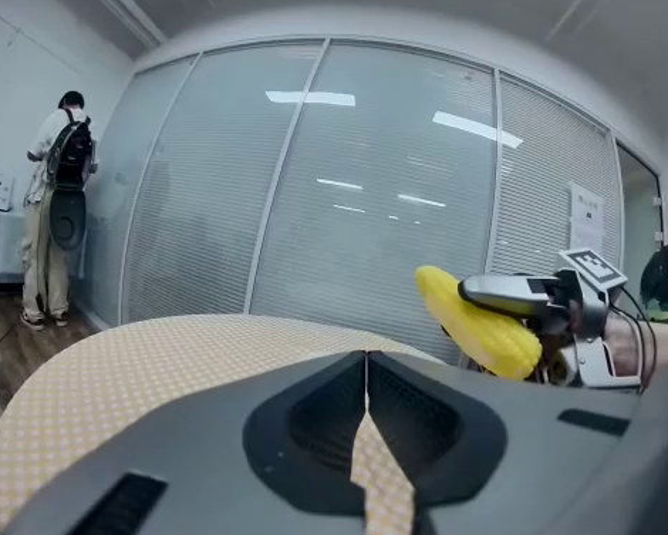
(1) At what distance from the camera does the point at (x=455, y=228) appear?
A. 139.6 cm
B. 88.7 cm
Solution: B
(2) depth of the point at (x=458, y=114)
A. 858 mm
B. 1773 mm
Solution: A
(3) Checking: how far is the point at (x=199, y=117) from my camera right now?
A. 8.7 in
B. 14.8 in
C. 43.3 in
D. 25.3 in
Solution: C
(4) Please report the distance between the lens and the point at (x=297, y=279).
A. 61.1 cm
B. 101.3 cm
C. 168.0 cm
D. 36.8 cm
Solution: B
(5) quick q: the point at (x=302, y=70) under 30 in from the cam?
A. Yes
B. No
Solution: B
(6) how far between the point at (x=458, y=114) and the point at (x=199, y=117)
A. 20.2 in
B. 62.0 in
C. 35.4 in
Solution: B
